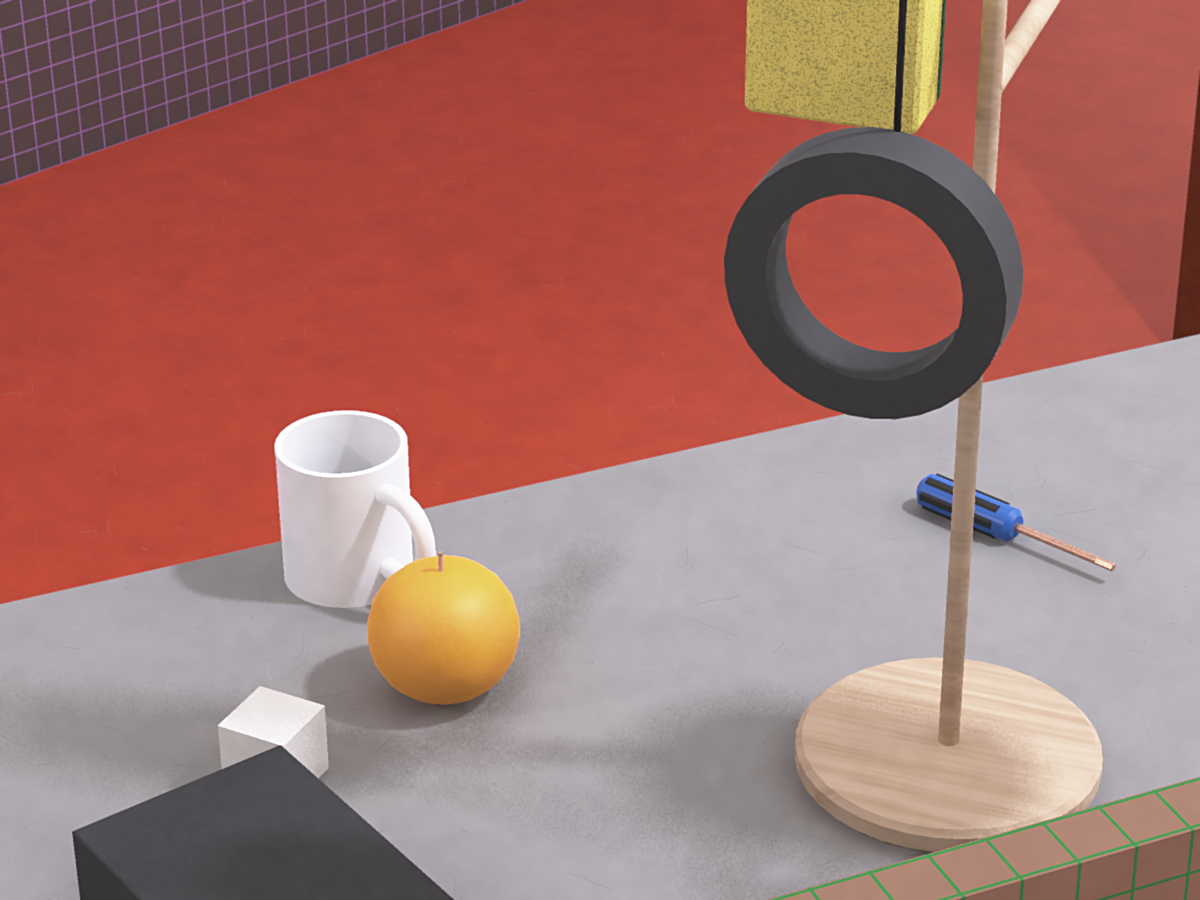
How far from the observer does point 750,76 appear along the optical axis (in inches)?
48.50

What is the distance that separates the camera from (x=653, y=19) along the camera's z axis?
471.9 centimetres

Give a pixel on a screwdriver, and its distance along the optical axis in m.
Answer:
[992, 516], 1.575 m

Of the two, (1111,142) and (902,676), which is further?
(1111,142)

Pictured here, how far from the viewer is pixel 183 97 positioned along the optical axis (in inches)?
172.25

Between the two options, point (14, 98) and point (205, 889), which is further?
point (14, 98)

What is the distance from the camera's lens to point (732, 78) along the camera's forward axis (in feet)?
14.81

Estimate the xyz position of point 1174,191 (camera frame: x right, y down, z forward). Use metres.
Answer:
(0.798, -0.359, 4.160)

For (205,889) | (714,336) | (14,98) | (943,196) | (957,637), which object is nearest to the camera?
(943,196)

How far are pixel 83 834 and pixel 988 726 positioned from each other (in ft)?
1.41

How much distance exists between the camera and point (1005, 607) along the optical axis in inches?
60.14

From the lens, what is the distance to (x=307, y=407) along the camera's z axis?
364.7 cm

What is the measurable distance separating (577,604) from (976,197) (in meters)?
0.50

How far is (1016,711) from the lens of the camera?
142.4cm

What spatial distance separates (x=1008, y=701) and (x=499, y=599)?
0.25 m

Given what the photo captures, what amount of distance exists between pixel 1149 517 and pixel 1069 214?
2.55 m

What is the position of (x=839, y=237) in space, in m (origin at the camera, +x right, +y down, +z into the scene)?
(0.323, -0.287, 4.042)

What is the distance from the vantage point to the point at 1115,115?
14.388 ft
